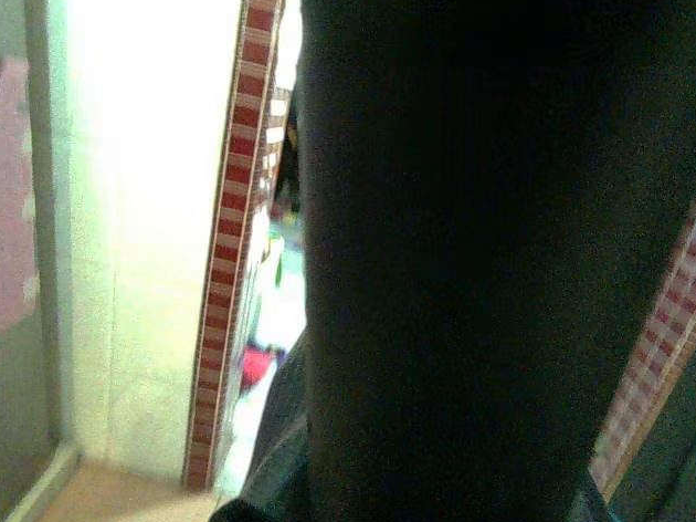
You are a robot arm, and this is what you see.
> Estimate how far from the lens point 134,366 is.
Approximately 913 mm
> Estimate how far from the lens point 626,77 is.
Approximately 51 mm
> Estimate how far from the lens point 117,263 is.
Approximately 849 mm
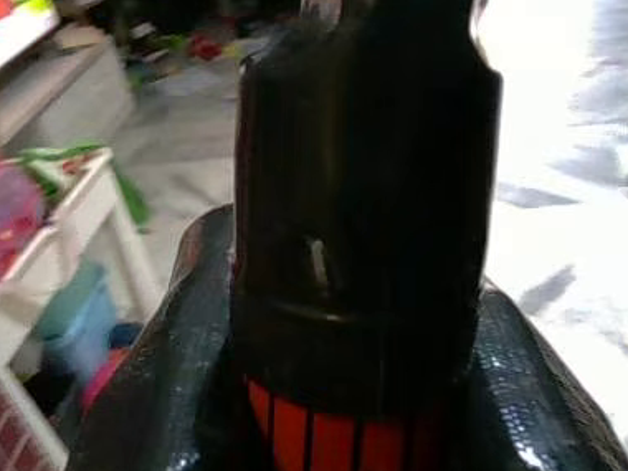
> Estimate how far from the lens point 288,456 is.
Approximately 61 mm
> Estimate how far from the lens point 40,306 is.
Approximately 919 mm
> Estimate how far from the lens point 532,283 is.
Approximately 1212 mm
